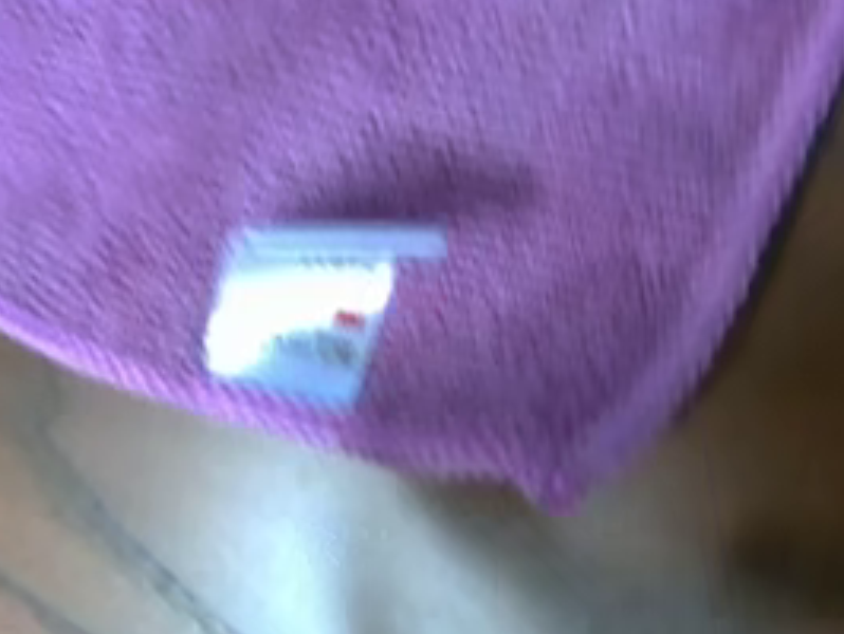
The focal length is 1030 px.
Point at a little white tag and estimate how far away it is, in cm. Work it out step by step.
Position in the image: (306, 293)
Opposite edges: (298, 397), (342, 225)
Apparent span = √((342 - 298)² + (397 - 225)²) = 178 px
Actual span ≈ 2.1 cm
Distance = focal length · actual span / apparent span = 1030 · 2.1 / 178 = 12.2 cm
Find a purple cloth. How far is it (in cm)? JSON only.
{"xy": [1, 42], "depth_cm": 14.3}
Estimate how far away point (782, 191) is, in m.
0.106
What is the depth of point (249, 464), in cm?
14.1
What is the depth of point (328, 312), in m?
0.123
